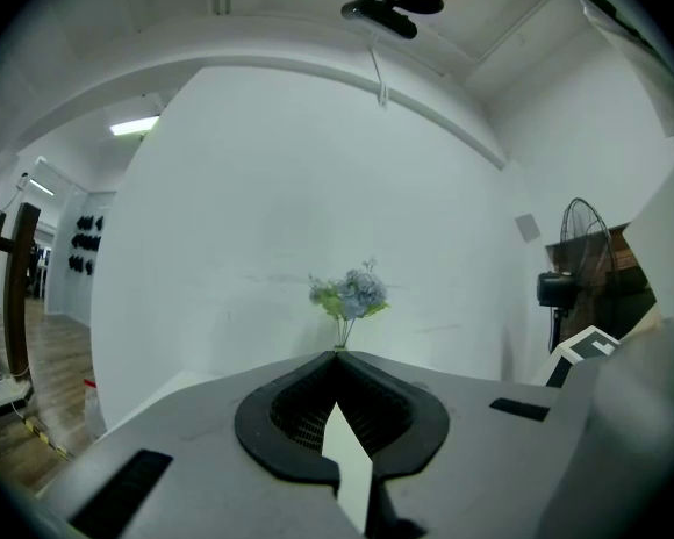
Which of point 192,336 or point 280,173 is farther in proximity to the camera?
point 280,173

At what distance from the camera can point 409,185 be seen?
65.0cm

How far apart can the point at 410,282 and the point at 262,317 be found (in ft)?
1.60

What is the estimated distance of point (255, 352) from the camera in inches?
16.46

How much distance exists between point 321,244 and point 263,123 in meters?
0.51

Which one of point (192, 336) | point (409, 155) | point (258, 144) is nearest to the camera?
point (192, 336)

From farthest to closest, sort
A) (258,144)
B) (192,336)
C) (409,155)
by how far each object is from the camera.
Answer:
(409,155), (258,144), (192,336)

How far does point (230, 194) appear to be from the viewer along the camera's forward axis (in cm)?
44.5

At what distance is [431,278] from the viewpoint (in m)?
0.62

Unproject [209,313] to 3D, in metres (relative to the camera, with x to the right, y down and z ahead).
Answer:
(-0.335, 0.117, 0.396)

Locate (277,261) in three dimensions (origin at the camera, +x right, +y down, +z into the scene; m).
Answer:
(-0.164, -0.021, 0.467)

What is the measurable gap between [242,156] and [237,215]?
216mm

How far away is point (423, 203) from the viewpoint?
0.66 metres

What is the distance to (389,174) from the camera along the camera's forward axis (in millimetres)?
626

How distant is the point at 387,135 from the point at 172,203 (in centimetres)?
87.3

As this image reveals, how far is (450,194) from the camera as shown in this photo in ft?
2.40

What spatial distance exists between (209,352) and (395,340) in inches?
21.89

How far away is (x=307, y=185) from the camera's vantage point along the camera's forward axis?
0.52m

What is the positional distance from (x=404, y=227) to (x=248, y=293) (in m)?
0.56

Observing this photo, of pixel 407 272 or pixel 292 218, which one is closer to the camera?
pixel 292 218

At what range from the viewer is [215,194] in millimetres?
431

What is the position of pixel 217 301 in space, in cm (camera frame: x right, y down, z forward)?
(-31.4, 8.6, 40.6)
